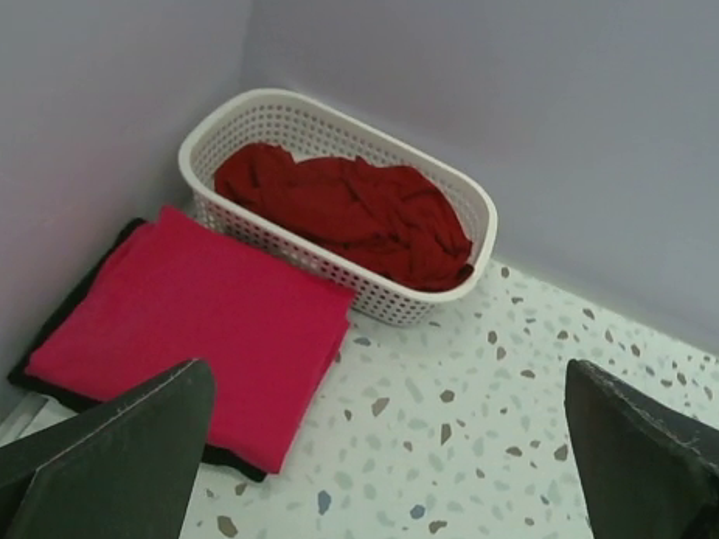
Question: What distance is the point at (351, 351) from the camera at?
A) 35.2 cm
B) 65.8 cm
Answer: B) 65.8 cm

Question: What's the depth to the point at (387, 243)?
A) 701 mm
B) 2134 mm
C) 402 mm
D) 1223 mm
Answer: A) 701 mm

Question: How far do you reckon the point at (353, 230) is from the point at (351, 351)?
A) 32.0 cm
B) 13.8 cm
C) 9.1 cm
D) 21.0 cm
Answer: B) 13.8 cm

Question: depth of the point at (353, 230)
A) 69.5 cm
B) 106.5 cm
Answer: A) 69.5 cm

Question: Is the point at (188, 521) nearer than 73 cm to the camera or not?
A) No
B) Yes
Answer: B) Yes

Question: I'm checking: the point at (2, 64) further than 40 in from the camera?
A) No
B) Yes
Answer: A) No

